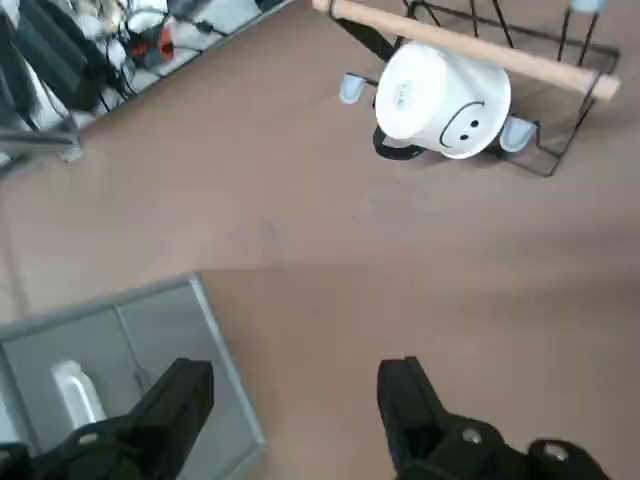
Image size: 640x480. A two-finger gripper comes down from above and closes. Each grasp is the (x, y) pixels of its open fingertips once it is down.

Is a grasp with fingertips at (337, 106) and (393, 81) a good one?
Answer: Yes

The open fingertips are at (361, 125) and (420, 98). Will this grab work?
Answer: No

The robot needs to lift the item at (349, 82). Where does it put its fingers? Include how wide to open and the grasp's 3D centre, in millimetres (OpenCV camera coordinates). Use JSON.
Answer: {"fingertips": [[362, 117], [365, 68]], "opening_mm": 45, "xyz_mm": [40, -148, 377]}

